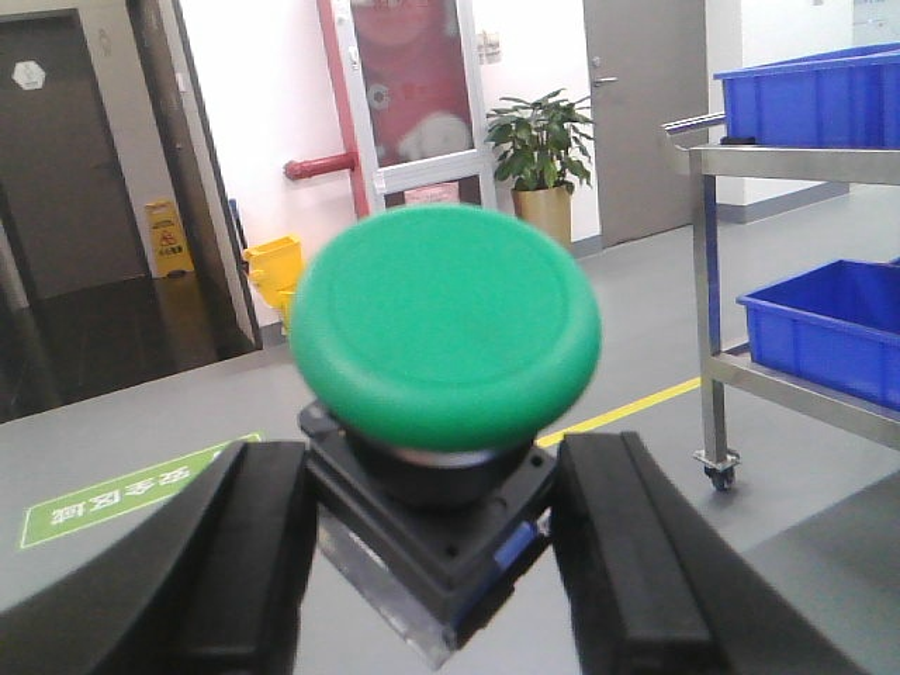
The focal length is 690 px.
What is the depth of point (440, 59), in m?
3.480
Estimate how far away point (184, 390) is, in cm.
322.1
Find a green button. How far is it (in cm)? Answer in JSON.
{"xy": [445, 324], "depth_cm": 9.4}
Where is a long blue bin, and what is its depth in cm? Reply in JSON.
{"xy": [823, 326], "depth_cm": 145.2}
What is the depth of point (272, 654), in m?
0.080
